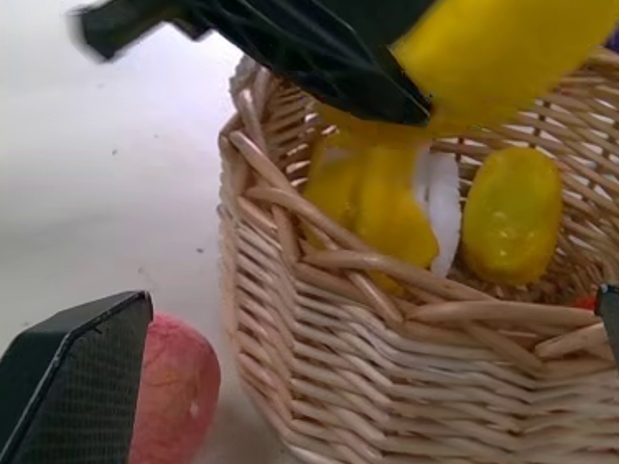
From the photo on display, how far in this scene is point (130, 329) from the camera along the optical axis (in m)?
0.093

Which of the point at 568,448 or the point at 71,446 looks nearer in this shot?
the point at 71,446

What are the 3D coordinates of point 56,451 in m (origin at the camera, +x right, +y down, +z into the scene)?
(-0.026, 0.023, 0.066)

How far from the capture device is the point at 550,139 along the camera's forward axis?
311 mm

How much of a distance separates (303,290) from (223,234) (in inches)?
2.05

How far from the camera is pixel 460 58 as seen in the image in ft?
0.495

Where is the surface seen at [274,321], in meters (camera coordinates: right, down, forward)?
(-0.011, 0.027, 0.193)

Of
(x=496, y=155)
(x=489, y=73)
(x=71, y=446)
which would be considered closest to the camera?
(x=71, y=446)

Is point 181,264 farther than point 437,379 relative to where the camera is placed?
Yes

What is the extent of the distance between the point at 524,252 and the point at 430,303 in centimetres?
14.7

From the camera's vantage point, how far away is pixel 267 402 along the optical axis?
21.9cm

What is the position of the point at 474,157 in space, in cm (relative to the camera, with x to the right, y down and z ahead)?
(8.2, -3.7, 32.3)

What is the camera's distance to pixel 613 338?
0.321 feet

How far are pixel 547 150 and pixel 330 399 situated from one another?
0.612 feet

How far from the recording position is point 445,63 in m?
0.154

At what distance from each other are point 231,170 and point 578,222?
18.4 centimetres

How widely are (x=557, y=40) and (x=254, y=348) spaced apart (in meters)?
0.126

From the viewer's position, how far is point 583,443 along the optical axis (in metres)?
0.171

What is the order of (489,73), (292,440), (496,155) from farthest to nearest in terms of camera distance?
(496,155)
(292,440)
(489,73)

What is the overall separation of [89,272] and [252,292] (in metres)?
0.129

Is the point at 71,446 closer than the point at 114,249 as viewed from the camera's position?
Yes

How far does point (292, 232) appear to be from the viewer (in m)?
0.172

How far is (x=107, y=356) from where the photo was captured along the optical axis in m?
0.082
